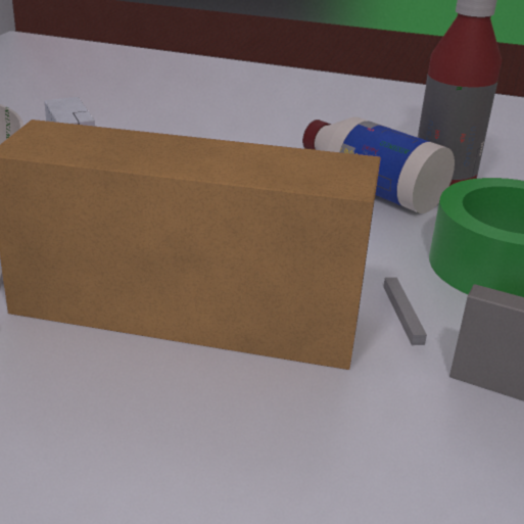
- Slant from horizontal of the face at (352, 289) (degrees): 90
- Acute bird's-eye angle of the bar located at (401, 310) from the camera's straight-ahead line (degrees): 9
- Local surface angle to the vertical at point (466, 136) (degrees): 0
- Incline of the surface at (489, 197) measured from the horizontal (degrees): 90
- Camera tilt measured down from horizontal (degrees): 30
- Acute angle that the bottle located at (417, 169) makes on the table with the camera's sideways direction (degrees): 45
